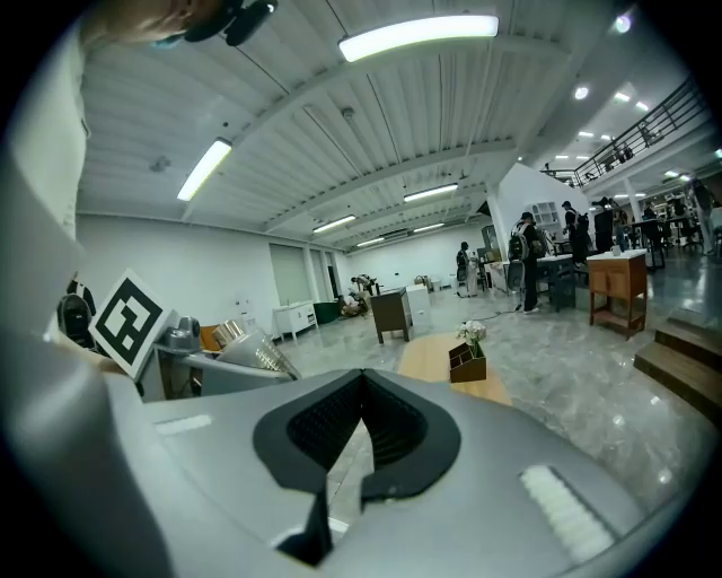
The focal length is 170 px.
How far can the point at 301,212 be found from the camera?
3.23 m

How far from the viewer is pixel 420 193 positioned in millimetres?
3086

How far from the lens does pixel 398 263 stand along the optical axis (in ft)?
16.50

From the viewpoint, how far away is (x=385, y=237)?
193.50 inches

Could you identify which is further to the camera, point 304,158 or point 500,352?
point 304,158

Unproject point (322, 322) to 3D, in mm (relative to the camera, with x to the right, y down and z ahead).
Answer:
(-1184, 1015, 4802)

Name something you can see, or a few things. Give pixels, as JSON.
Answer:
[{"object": "jar", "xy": [246, 346]}]

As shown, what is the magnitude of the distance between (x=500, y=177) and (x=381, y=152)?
8.756 feet

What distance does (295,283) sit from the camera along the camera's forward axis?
4.67 metres

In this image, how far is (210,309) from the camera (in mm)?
2460

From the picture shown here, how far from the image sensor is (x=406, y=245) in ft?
16.22

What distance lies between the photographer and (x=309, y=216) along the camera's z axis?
384.9 centimetres

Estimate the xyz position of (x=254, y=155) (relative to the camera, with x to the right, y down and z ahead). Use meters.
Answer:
(-1.395, -1.700, 1.641)

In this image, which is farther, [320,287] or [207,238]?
[320,287]

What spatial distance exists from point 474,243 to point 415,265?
192.8 centimetres

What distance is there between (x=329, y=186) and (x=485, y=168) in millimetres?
3148

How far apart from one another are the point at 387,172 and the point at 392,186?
0.79 metres

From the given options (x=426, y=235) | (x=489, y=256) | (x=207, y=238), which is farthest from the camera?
(x=426, y=235)
